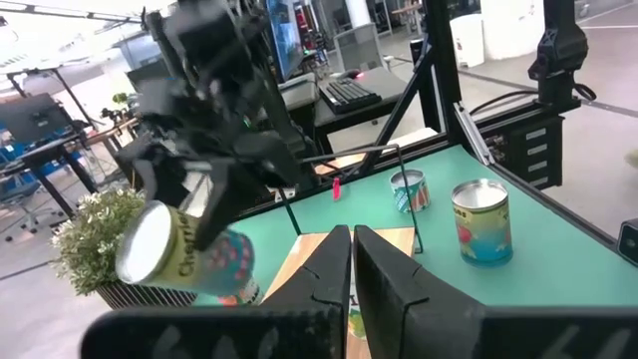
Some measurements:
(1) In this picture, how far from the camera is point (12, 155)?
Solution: Close to 3.775 m.
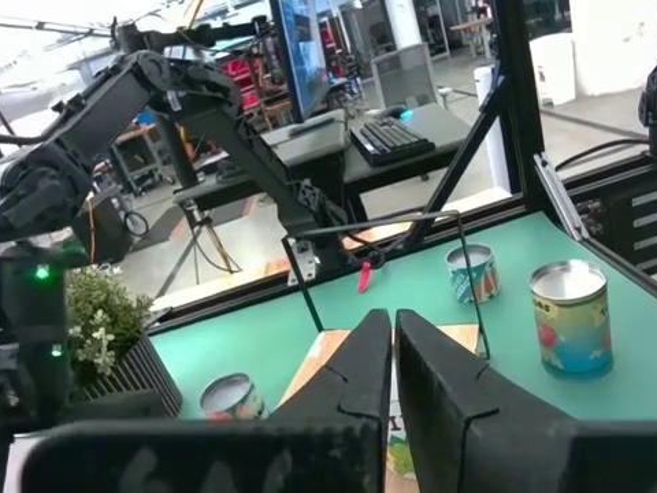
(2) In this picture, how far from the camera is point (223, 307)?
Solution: Close to 0.800 m.
